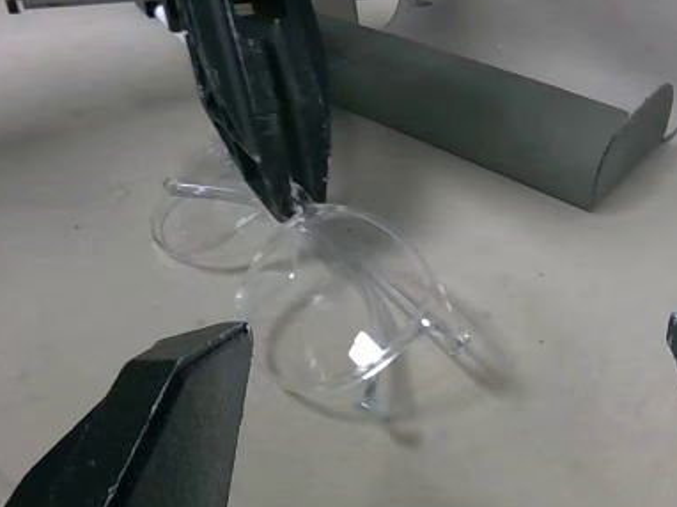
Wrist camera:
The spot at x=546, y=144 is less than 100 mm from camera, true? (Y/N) N
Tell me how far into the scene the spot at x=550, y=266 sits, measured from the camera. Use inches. 7 in
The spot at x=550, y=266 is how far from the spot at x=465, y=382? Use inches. 2 in
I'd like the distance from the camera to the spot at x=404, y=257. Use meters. 0.19 m
